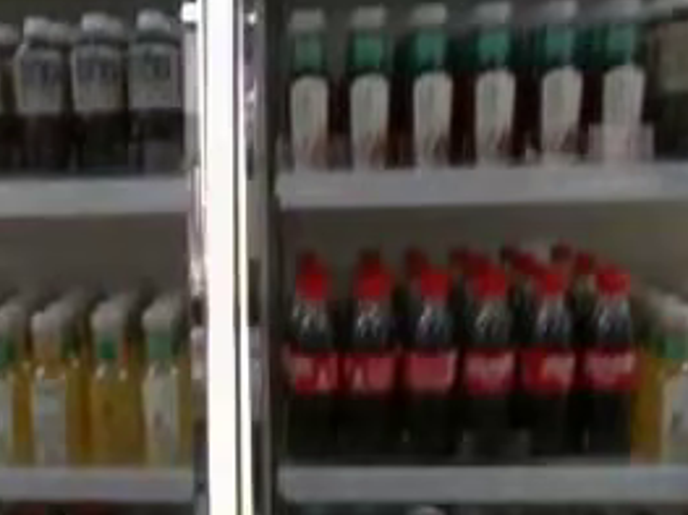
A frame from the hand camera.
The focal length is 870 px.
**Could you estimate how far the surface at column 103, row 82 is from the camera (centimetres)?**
70.9 centimetres.

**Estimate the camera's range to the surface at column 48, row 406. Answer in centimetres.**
68.1 centimetres.

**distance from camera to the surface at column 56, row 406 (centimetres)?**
68.2 centimetres.

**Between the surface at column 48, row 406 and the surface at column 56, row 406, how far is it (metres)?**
0.007 metres.

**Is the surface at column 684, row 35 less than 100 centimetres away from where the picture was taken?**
Yep.

